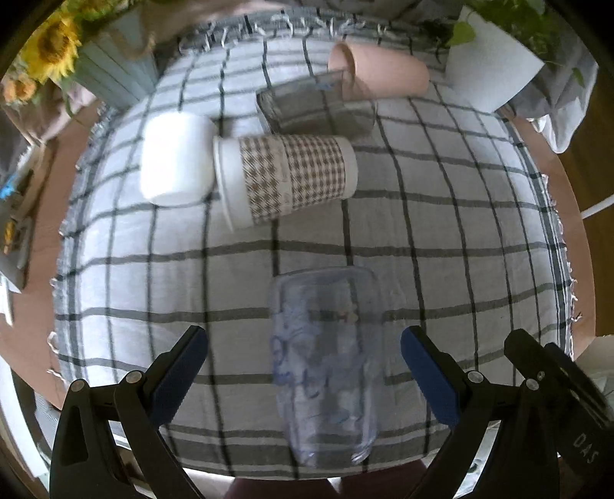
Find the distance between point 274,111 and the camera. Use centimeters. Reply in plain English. That's 15.7 centimetres.
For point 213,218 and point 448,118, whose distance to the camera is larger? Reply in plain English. Point 448,118 is the more distant one.
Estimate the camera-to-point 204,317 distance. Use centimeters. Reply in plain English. Roughly 17.3 centimetres from the viewpoint.
